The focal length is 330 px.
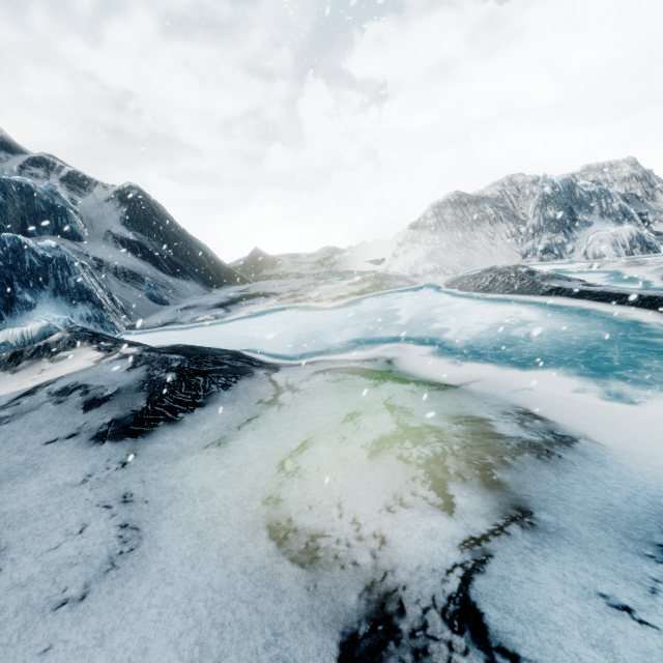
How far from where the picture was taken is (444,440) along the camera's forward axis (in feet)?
12.3

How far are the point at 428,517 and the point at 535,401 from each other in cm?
321

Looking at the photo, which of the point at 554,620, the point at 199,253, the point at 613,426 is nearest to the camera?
the point at 554,620

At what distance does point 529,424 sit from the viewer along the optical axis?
14.0ft

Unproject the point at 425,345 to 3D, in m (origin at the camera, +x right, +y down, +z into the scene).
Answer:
(2.39, 0.36, 8.45)

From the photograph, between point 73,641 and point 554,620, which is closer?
point 554,620

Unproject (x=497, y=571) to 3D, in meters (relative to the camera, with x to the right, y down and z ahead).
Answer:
(1.14, 1.64, 2.27)

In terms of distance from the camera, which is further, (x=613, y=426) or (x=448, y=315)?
(x=448, y=315)

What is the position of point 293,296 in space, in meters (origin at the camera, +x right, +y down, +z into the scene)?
(-2.13, -1.95, 18.67)

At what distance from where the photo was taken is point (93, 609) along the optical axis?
8.64ft

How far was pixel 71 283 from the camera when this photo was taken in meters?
17.2

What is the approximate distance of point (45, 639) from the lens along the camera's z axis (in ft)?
8.05

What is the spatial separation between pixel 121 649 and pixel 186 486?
1.69 metres

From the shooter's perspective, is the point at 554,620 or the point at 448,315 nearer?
the point at 554,620

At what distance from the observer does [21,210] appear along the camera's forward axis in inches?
863

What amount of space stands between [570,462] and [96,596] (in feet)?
15.1

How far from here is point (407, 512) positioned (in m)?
2.83

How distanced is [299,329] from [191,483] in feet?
30.4

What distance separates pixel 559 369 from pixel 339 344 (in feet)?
18.3

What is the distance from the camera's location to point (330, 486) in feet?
11.1

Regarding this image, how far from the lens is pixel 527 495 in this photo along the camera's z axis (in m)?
3.00

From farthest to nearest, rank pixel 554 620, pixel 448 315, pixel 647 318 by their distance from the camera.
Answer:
pixel 448 315
pixel 647 318
pixel 554 620

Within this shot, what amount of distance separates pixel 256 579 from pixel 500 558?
186 centimetres
